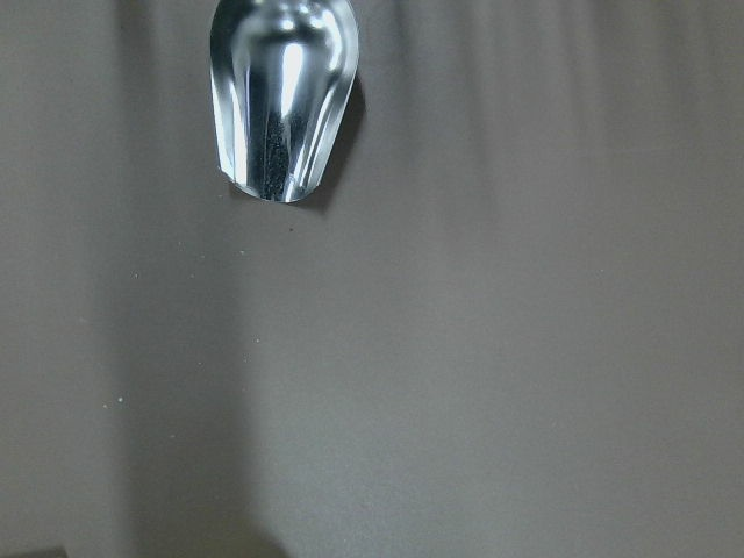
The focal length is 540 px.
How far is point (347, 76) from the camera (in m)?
0.352
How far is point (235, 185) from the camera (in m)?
0.380
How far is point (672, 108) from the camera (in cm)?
39.6
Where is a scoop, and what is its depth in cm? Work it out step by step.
Position in the image: (285, 55)
Endpoints: (213, 101), (347, 101)
Apparent size = 347 - 213 = 134 px
Actual size ≈ 8.9 cm
Depth = focal length × actual size / apparent size = 540 × 8.9 / 134 = 35.9 cm
